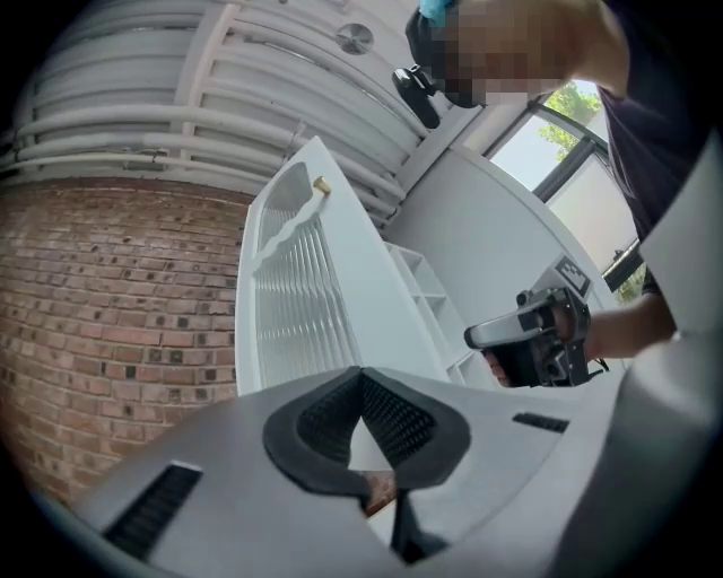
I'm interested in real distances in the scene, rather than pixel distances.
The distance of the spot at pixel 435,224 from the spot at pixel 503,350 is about 1.431 m.
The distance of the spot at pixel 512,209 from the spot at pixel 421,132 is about 1.083 m.
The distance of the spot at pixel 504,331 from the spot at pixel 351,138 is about 1.645 m.
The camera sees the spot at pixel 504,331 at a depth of 0.145 m.
